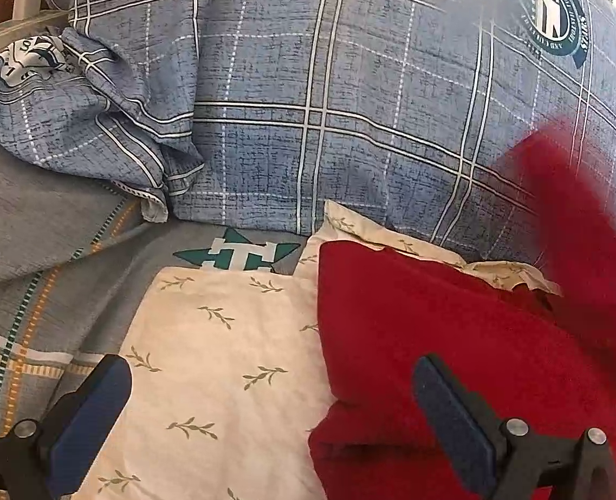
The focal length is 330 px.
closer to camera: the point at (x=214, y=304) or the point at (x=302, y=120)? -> the point at (x=214, y=304)
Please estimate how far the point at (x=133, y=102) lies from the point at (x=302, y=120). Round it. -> 14 centimeters
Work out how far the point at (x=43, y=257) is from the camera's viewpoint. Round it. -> 15 centimeters
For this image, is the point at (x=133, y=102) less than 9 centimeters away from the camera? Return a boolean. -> false
